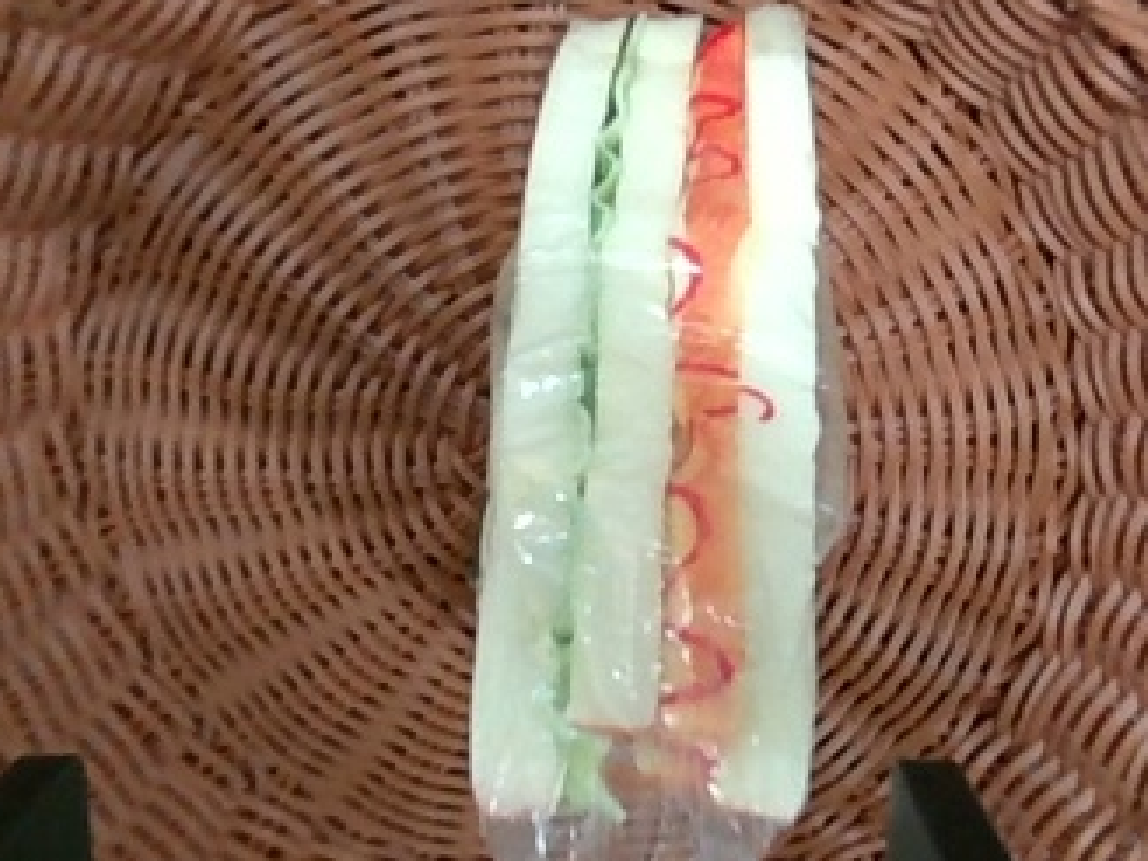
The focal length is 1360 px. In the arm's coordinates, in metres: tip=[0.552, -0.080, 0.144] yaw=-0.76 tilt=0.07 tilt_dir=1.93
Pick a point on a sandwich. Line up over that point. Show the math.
Sandwich: pixel (656, 449)
Spot straight below the gripper: (518, 713)
Gap right in the picture ≈ 0.019 m
Gap up in the picture ≈ 0.033 m
Picture right, in the arm's axes = (cos(yaw), sin(yaw)) = (cos(-0.76), sin(-0.76)) = (0.725, -0.689)
Picture up, in the arm's axes = (-sin(yaw), cos(yaw)) = (0.689, 0.725)
Move = gap right × picture right + gap up × picture up = 0.019 × (0.725, -0.689) + 0.033 × (0.689, 0.725) = (0.037, 0.011) m
Target = tip + move = (0.552, -0.080) + (0.037, 0.011) = (0.589, -0.069) m
Distance to move = √(0.037² + 0.011²) = 0.039 m
Lined up already (within 0.02 m)? 0.039 ≥ 0.02, so no
